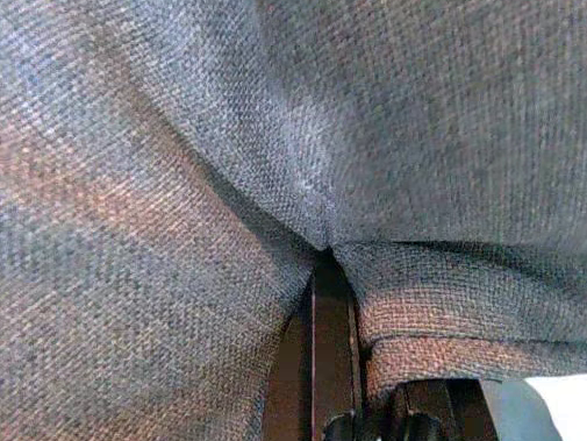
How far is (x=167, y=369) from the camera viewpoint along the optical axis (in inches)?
2.79

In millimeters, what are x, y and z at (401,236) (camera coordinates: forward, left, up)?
(75, -17, -3)

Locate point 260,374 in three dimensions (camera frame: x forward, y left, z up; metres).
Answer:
(0.087, 0.006, -0.028)

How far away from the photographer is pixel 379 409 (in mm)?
74

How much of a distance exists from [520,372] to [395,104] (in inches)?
1.69

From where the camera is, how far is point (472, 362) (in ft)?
0.220

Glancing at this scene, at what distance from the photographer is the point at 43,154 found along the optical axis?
0.189 ft

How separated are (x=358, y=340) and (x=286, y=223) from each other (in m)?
0.023

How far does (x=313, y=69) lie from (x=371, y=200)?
22 millimetres

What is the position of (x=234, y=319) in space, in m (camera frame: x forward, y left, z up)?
(0.078, 0.010, -0.016)

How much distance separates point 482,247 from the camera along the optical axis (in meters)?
0.070

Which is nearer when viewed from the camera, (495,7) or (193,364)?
(495,7)

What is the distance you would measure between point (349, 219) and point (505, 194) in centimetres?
2.6

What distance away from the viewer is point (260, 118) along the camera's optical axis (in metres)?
0.066

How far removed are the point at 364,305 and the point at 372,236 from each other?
0.012 meters

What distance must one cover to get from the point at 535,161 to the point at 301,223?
3.9 centimetres

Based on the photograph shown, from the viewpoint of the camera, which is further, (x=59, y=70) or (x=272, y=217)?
(x=272, y=217)

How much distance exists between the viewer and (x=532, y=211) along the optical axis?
0.059 metres

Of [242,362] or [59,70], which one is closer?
[59,70]

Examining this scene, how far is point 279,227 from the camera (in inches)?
3.23

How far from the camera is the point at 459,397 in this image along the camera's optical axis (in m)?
0.067
